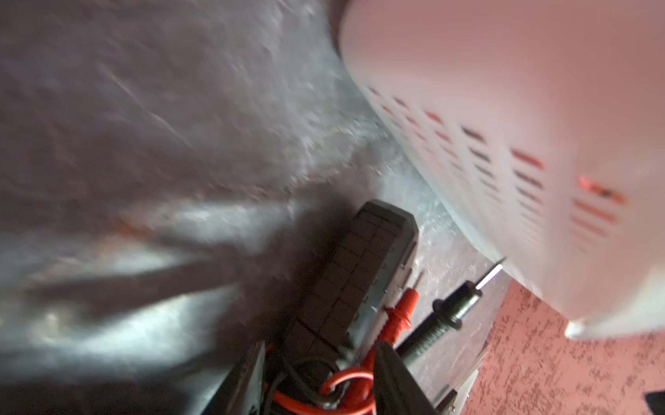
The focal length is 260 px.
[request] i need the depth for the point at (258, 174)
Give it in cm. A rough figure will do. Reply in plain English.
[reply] The range from the camera to the point at (258, 174) is 10 centimetres.
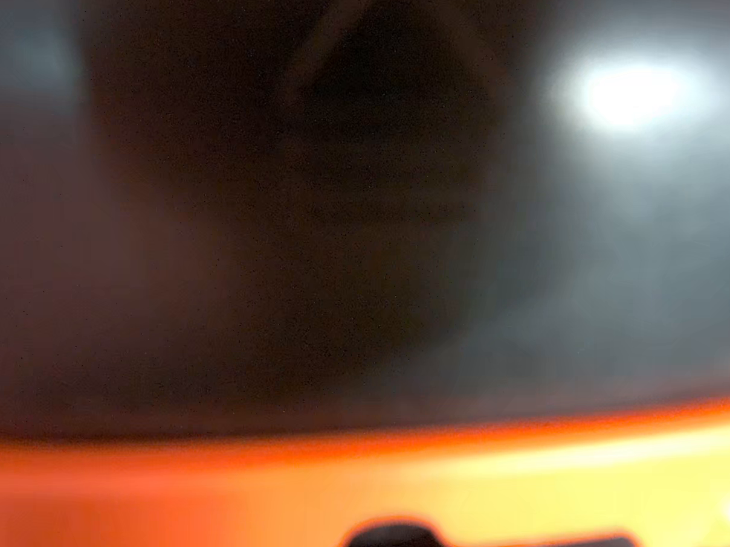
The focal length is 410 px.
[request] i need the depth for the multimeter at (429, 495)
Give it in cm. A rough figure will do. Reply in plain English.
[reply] The range from the camera to the multimeter at (429, 495) is 5 centimetres.
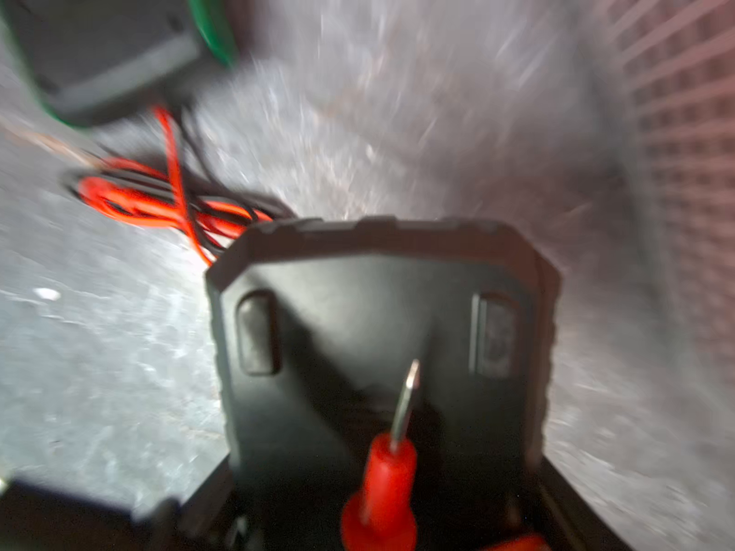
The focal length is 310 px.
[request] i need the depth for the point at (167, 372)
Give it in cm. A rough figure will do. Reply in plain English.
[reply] The range from the camera to the point at (167, 372) is 19 centimetres.
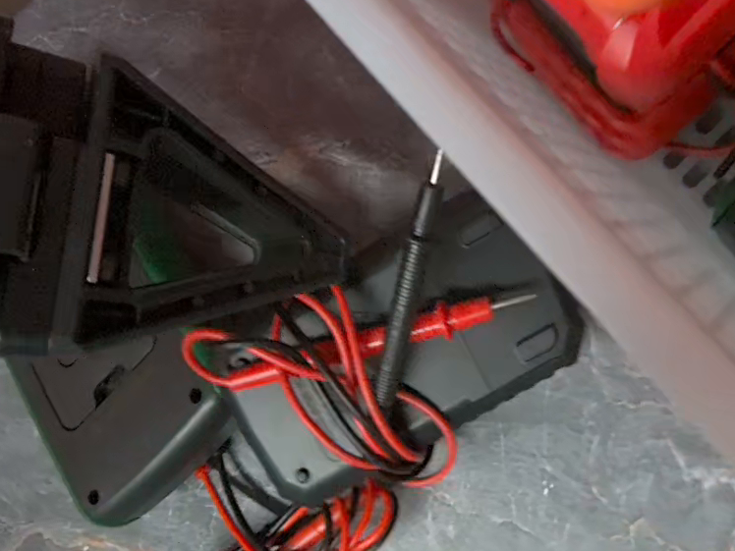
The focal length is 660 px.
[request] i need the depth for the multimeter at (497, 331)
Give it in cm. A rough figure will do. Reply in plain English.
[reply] The range from the camera to the multimeter at (497, 331) is 21 centimetres.
